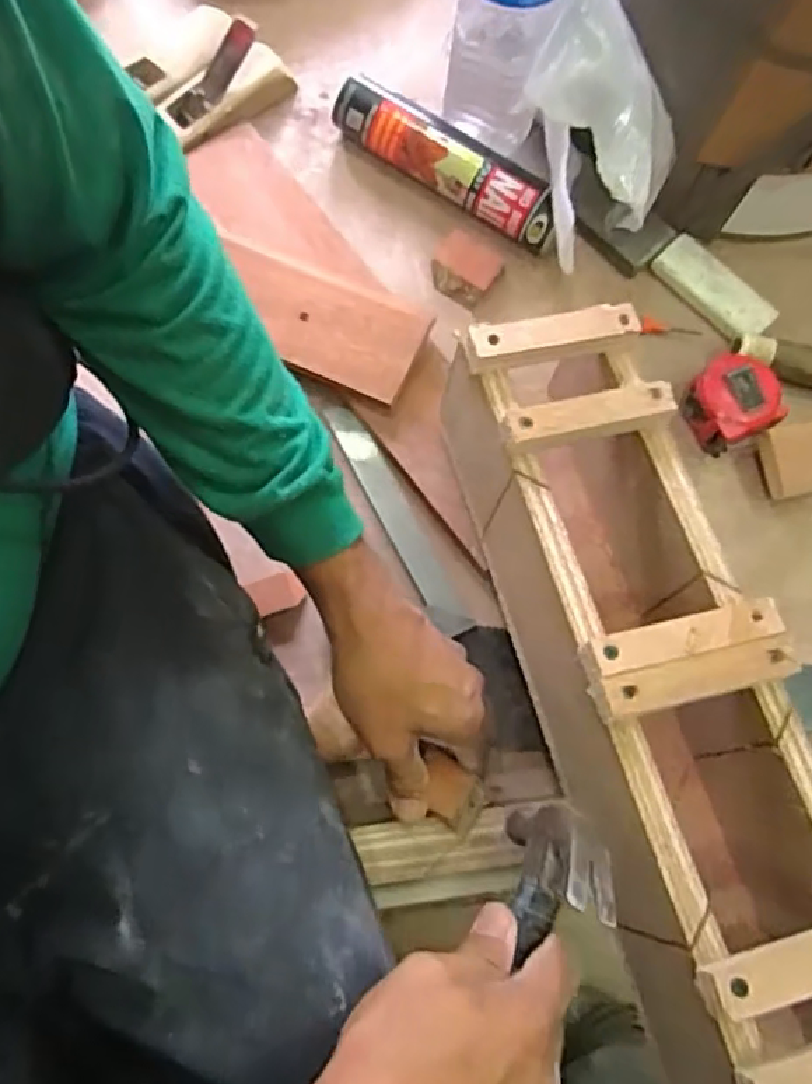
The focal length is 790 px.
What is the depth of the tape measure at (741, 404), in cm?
60.7
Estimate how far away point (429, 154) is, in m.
0.64
